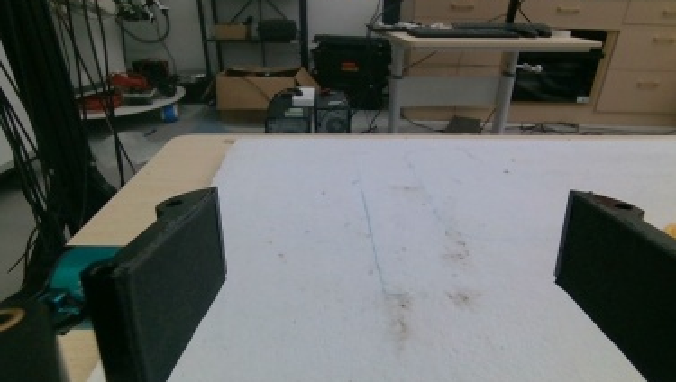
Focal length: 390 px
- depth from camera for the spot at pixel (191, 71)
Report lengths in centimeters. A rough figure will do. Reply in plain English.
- The distance from the camera to the spot at pixel (191, 71) is 302 centimeters.
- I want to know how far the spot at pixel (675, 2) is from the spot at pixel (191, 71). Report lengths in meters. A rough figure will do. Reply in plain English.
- In the real scene, the spot at pixel (675, 2) and the spot at pixel (191, 71) are separated by 3.27 meters, point to point.
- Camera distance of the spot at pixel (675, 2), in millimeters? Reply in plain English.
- Measured from the camera, the spot at pixel (675, 2) is 2316 millimeters away.
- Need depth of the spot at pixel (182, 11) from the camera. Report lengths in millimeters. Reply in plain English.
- The estimated depth of the spot at pixel (182, 11) from the camera is 2843 millimeters.
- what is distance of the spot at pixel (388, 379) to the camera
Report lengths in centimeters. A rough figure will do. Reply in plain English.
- The spot at pixel (388, 379) sits 18 centimeters from the camera.
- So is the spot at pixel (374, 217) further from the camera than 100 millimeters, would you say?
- yes
